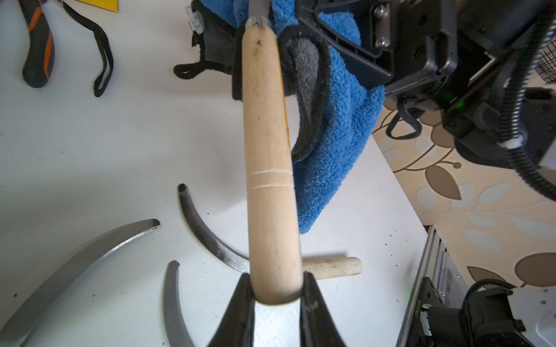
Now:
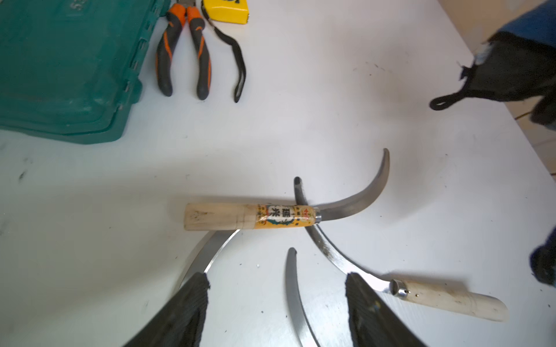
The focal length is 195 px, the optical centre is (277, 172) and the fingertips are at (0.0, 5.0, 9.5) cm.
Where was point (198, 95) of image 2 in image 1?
[26, 80]
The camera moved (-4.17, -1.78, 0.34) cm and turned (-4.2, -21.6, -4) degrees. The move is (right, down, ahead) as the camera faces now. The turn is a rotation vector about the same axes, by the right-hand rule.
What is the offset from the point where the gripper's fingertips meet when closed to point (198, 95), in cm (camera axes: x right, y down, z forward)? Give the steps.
Same point in image 1: (26, 80)
Lens distortion: small
Without the rotation = (26, 80) rotated by (4.2, 21.6, 4) degrees = (162, 81)
Shift in x = 162 − 198 = -36 px
Pixels from centre = 162 − 277 = -115 px
Depth = (focal length × move right − pixels from centre × move ahead) ÷ shift = (195 × (-4.17) − (-115) × 0.34) ÷ (-36) = (-813.15 − (-39.1)) ÷ (-36) = -774.05 ÷ (-36) = 21.5 cm
Right of the camera ≈ -8.7 cm
Down from the camera ≈ -8.0 cm
Offset = (right, down, depth) − fingertips = (-8.7, -8.0, 21.5) − (0.0, 5.0, 9.5) = (-8.7, -13.0, 12.0) cm
Is that point where the fingertips would close? no
